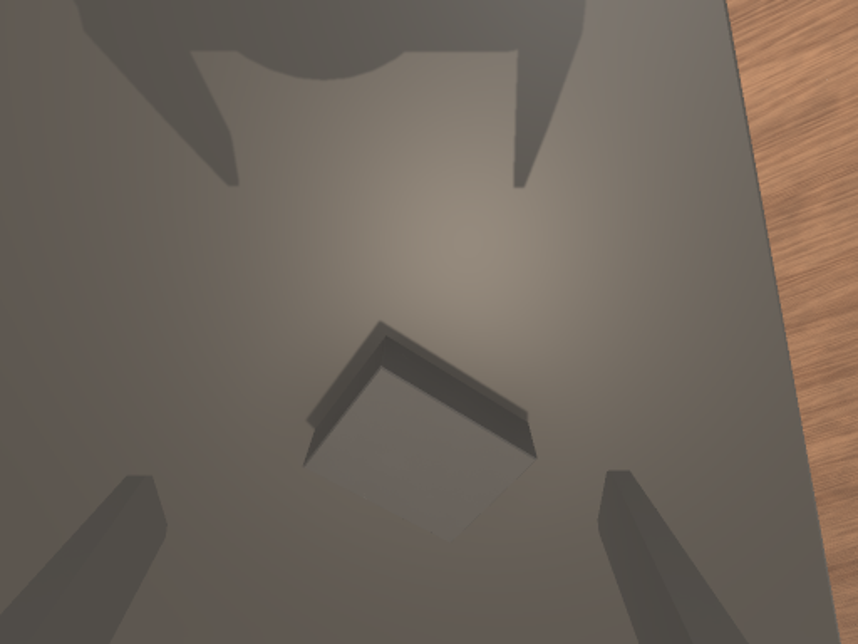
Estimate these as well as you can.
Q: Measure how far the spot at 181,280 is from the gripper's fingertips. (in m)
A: about 0.170 m
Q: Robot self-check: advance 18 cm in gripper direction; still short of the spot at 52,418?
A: no
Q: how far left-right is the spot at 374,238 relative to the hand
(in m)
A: left by 0.012 m
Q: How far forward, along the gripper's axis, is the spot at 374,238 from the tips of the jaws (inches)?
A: about 5.3 in
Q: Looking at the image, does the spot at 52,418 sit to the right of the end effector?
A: no
